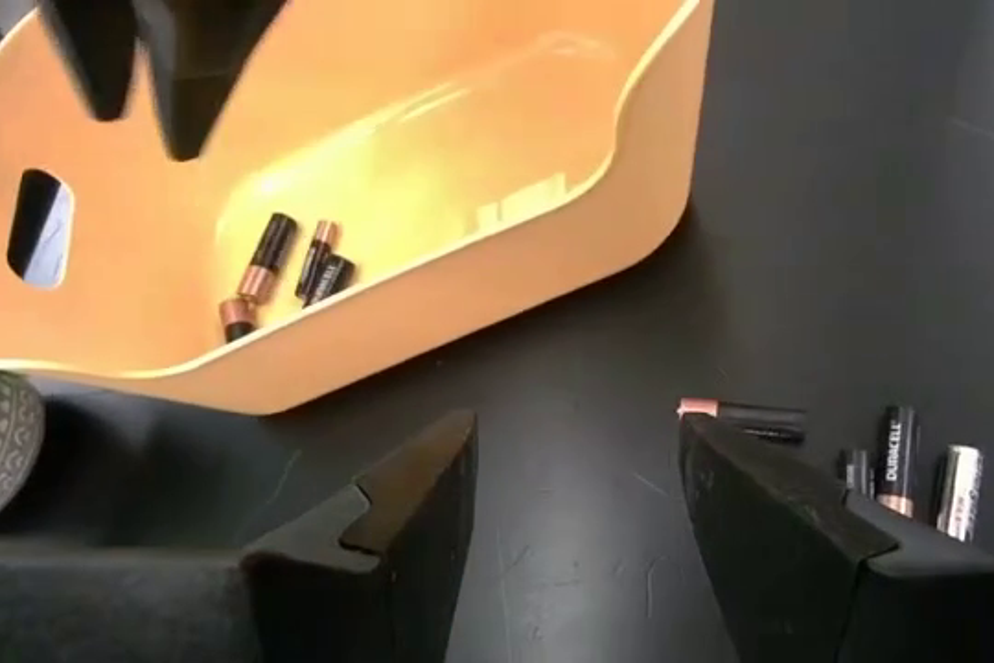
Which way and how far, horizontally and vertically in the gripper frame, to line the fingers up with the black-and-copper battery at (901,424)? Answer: Aligning the claw with the black-and-copper battery at (901,424) in the end effector's frame takes 0.117 m right and 0.041 m down.
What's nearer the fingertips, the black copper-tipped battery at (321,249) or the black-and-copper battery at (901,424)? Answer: Of the black-and-copper battery at (901,424) and the black copper-tipped battery at (321,249), the fingertips are closer to the black-and-copper battery.
